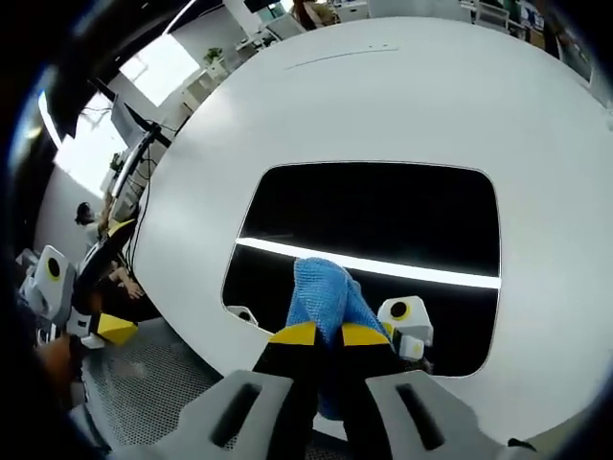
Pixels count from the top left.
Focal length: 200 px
please estimate depth for the blue cleaning cloth at (x=326, y=296)
(in cm)
10.3 centimetres.
What's the 3D distance the surface at (x=255, y=152) to the blue cleaning cloth at (x=326, y=296)? (in cm)
approx 23.5 centimetres
Which is nearer to the camera, would you say: the surface at (x=369, y=150) or the surface at (x=406, y=287)?
The surface at (x=406, y=287) sits closer.
Camera distance of the surface at (x=255, y=152)? (in cm)
Looks like 26.0 centimetres.
Need depth of the surface at (x=273, y=108) from the camera. (in cm)
30.3 centimetres.
Estimate how far from the lens the surface at (x=170, y=100) is. (in cm)
I'd say 302.7 centimetres.
Looking at this photo, is the surface at (x=338, y=292) or the surface at (x=156, y=214) farther from where the picture was taken?
I think the surface at (x=156, y=214).
So how far is the surface at (x=406, y=287) from the surface at (x=170, y=100)? (in cm)
roughly 559.3 centimetres
